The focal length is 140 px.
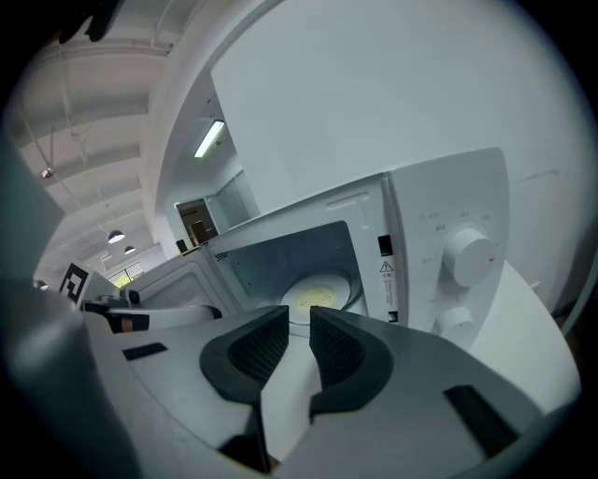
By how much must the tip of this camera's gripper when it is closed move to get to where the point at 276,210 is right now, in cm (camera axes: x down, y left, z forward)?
(-8.5, 1.9, 5.6)

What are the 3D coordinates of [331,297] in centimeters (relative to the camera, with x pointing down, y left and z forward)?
(11.9, -6.7, 27.1)

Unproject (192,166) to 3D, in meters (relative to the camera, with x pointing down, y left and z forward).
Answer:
(-1.914, 2.802, 2.984)

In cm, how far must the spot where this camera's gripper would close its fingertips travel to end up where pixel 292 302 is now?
21.9

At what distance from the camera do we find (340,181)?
470 millimetres

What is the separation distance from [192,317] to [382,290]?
0.652ft

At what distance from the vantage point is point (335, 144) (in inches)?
16.69

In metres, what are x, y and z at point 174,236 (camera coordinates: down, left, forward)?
(-0.055, 3.217, 2.989)

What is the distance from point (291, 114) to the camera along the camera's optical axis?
44.6 centimetres

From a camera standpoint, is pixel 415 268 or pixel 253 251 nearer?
pixel 415 268

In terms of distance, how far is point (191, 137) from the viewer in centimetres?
216.2

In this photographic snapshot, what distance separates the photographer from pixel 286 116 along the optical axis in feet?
1.498

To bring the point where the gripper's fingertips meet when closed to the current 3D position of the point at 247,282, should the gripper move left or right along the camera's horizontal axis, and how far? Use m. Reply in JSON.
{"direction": "left", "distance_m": 0.128}

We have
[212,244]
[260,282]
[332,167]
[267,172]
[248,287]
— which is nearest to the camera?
[212,244]

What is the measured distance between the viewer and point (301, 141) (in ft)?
1.562

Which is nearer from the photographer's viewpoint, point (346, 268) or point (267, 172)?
point (346, 268)

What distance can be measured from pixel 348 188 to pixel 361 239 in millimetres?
51

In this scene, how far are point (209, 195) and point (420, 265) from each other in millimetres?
4785

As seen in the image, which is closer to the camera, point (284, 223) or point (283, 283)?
point (284, 223)

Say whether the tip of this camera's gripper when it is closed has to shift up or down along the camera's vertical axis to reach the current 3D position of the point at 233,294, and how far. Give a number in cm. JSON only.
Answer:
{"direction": "down", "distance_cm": 8.2}

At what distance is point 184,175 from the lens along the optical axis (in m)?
3.054

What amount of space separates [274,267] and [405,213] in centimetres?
43.0

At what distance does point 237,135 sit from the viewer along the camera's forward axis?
60.1cm

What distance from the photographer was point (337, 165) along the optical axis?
45.2cm

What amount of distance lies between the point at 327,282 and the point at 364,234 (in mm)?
222

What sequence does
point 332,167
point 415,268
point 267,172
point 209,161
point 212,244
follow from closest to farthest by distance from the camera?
1. point 415,268
2. point 212,244
3. point 332,167
4. point 267,172
5. point 209,161

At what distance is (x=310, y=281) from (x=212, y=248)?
0.804ft
